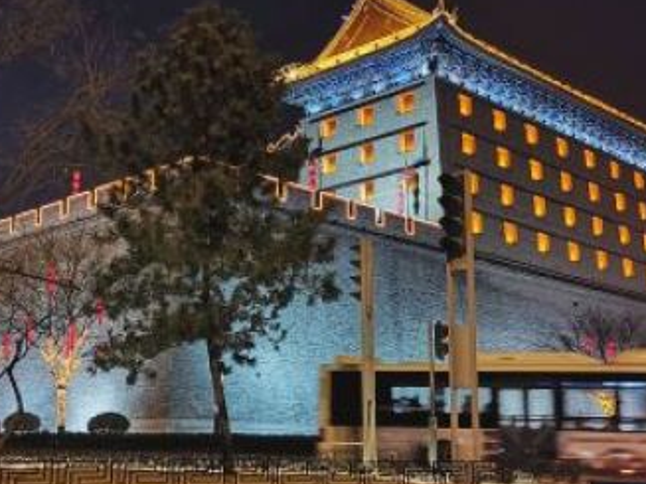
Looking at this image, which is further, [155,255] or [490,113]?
[490,113]

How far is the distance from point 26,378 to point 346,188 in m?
29.5

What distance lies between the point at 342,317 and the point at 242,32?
2389 cm

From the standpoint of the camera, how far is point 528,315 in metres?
64.3

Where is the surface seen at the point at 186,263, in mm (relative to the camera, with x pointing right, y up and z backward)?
(-3283, -521, -24953)

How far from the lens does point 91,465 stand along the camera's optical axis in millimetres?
23475

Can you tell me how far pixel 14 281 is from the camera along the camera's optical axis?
1474 inches

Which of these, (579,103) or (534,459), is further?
(579,103)

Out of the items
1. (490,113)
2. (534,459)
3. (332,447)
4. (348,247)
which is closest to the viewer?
(534,459)

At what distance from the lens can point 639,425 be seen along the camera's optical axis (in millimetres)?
25835

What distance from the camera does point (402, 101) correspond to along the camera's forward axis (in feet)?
221

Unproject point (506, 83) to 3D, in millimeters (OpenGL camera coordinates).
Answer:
(12145, 10502, -71375)

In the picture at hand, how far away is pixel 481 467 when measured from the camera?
19.3 meters

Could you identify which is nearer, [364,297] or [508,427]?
[364,297]

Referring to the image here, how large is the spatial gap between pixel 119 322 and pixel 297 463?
20.9 metres

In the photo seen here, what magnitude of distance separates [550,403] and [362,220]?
24.5 m

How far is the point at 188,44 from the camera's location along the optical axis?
25.2 meters

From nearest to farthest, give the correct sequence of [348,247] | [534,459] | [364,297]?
[364,297], [534,459], [348,247]

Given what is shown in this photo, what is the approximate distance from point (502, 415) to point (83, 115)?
47.5 feet

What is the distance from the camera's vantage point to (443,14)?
205 feet

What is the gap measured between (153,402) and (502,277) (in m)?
29.1

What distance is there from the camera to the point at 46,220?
144 feet

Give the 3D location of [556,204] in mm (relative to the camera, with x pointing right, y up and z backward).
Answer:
(16142, 2582, -74699)
